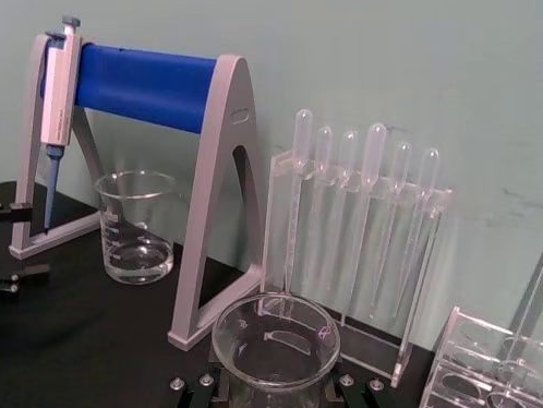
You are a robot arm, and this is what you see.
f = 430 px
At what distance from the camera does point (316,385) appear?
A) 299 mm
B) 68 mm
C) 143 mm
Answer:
C)
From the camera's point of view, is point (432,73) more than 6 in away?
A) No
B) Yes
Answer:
B)
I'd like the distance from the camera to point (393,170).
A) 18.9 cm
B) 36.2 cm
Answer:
B)
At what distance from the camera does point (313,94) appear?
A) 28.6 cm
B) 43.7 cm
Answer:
B)
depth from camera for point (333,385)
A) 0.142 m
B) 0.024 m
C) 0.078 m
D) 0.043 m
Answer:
A)
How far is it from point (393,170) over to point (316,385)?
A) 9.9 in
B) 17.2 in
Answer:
A)
